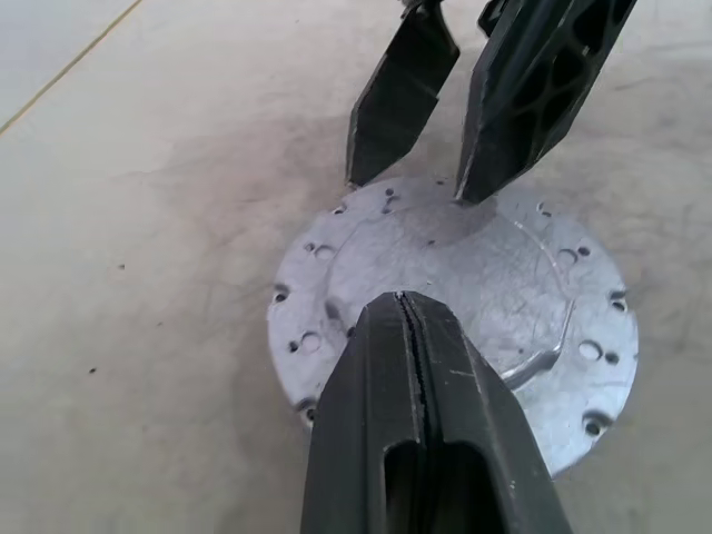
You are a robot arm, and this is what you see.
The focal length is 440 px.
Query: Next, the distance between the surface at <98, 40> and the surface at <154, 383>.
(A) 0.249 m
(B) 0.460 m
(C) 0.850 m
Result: A
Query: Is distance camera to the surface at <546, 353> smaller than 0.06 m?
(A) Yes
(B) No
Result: B
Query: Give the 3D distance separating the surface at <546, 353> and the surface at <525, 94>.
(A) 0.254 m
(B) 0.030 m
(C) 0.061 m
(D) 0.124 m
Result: C
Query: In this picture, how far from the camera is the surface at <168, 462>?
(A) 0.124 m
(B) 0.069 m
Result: A
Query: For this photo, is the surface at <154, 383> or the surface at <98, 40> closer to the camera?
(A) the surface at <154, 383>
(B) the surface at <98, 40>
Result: A
